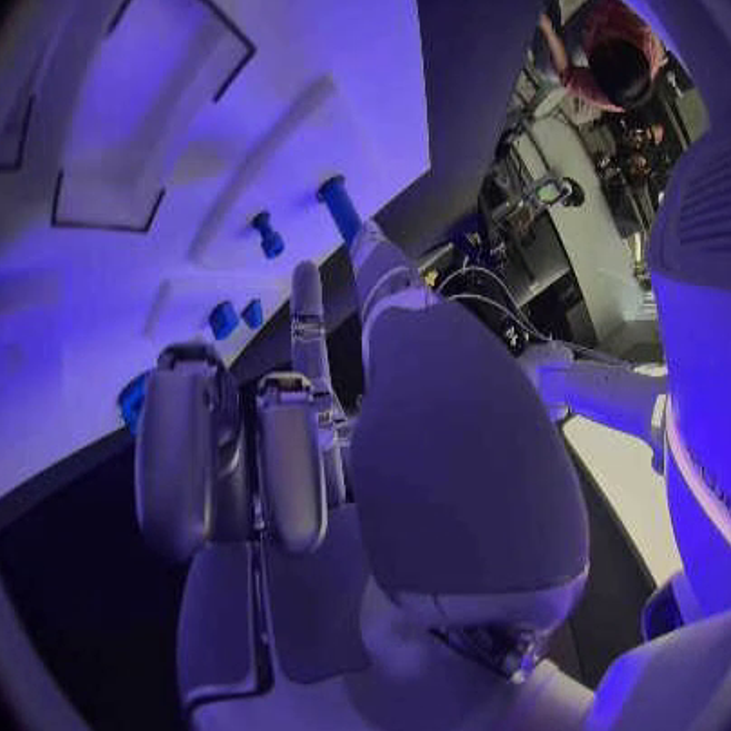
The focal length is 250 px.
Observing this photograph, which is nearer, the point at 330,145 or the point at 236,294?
the point at 330,145

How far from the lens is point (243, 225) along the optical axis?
12.8 centimetres

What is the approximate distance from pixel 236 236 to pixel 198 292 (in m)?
0.048

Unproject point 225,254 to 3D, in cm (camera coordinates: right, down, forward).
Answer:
(-9.3, -5.7, 13.9)

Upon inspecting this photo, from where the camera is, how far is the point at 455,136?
0.184 metres

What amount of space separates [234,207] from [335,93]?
0.071 metres

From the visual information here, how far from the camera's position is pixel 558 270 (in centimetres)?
110.4

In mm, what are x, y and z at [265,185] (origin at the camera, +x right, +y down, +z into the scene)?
(-56, -78, 113)

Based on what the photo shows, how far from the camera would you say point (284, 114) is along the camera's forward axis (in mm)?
85

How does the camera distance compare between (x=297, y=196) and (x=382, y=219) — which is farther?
(x=382, y=219)

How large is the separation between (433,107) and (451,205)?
0.274m

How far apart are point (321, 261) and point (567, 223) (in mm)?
2687

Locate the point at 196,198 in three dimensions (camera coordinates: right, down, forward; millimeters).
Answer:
(-83, -63, 91)

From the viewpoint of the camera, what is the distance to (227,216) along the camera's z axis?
114mm

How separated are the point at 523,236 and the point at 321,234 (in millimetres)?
1453

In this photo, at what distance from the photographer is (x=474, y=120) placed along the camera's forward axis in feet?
0.565

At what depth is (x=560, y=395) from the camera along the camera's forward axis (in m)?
0.361

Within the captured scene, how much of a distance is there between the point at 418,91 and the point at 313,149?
0.075 meters

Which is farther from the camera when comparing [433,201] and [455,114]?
[433,201]

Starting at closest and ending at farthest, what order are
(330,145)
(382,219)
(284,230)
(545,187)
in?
(330,145) < (284,230) < (382,219) < (545,187)

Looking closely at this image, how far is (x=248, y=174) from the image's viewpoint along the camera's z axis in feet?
0.332

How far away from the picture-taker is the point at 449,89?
0.122m

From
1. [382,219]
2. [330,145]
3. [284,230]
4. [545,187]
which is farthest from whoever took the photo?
[545,187]
